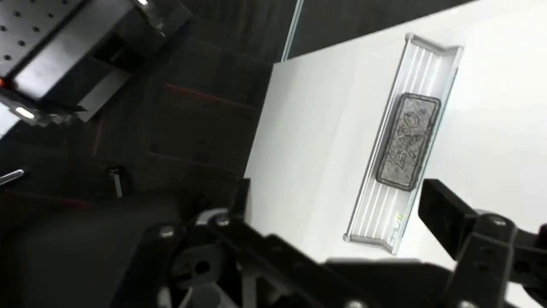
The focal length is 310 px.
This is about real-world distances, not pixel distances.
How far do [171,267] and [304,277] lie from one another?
39 millimetres

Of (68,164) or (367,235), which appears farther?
(68,164)

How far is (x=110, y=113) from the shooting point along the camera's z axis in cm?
125.3

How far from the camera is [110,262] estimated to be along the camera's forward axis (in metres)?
0.888

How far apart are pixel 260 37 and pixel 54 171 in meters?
1.000

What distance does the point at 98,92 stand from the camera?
1.185m

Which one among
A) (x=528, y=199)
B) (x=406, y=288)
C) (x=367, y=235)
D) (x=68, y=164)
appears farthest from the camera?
(x=68, y=164)

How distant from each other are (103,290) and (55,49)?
73.3 centimetres

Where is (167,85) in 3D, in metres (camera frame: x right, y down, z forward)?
(-0.450, -0.288, 1.293)

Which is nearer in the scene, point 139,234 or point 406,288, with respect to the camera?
point 406,288

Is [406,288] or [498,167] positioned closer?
[406,288]

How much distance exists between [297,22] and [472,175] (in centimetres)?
120.3

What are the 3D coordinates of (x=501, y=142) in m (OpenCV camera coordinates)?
(0.265, -0.015, 0.370)

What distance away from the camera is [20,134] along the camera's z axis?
3.867ft

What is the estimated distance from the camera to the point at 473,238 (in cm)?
9.7

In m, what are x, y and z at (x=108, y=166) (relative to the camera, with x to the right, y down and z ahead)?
(-0.688, 0.043, 1.284)

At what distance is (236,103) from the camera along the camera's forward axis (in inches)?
54.66

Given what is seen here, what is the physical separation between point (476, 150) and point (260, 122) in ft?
3.607

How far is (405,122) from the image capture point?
0.432 m

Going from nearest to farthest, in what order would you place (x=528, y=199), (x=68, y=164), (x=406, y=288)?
(x=406, y=288)
(x=528, y=199)
(x=68, y=164)

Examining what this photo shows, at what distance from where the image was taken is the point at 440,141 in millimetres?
446

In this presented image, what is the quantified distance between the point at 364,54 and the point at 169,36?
866 millimetres

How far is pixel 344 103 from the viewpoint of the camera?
0.696 meters
